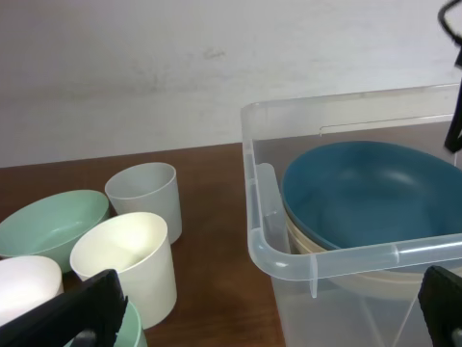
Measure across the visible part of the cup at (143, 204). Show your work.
True size ≈ 6.5 cm
Endpoints: (115, 208), (178, 201)
Apparent size = √((178 - 115)² + (208 - 201)²) = 63 px
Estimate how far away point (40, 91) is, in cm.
53.8
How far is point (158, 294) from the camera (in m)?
0.265
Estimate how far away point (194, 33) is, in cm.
51.8
